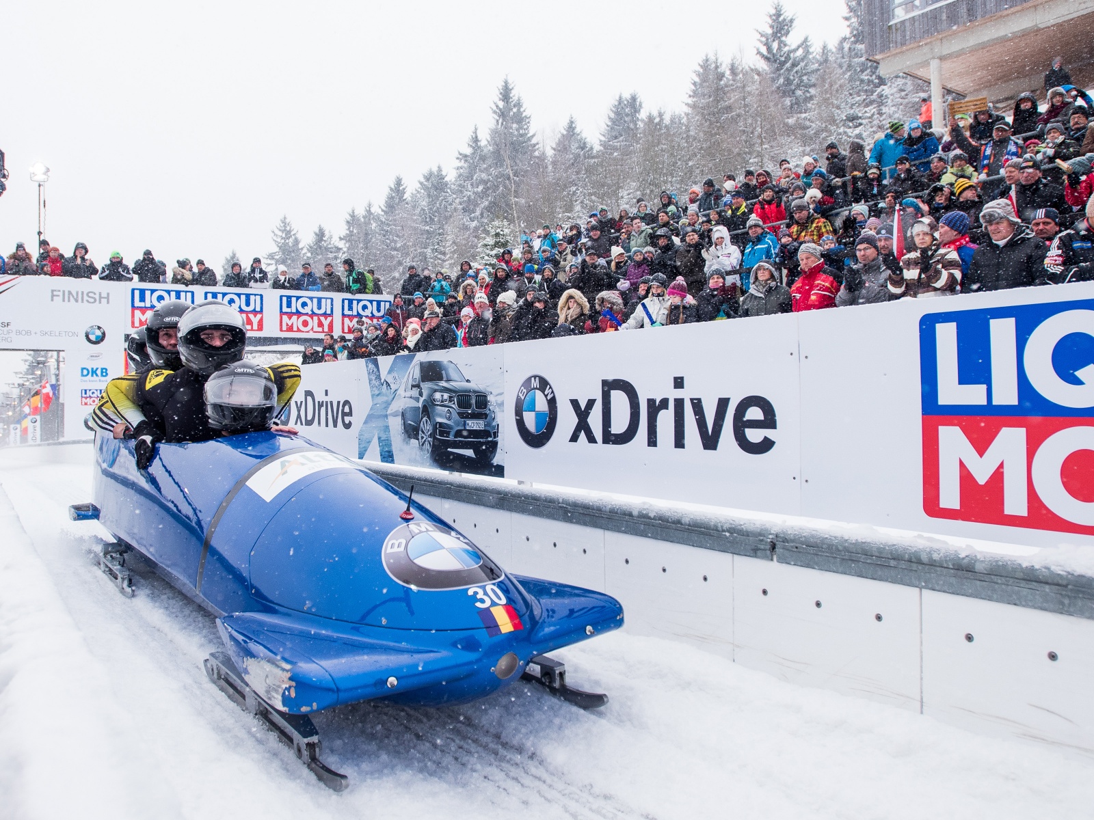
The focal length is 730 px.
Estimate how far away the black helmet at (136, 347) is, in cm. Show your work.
Endpoints: (134, 331), (142, 372)
Real size ≈ 33.6 cm
Size in pixels = √((142 − 134)² + (372 − 331)²) = 42 px
Distance from the camera = focal length × real size ÷ size in pixels = 730 × 33.6 ÷ 42 = 584.0 cm
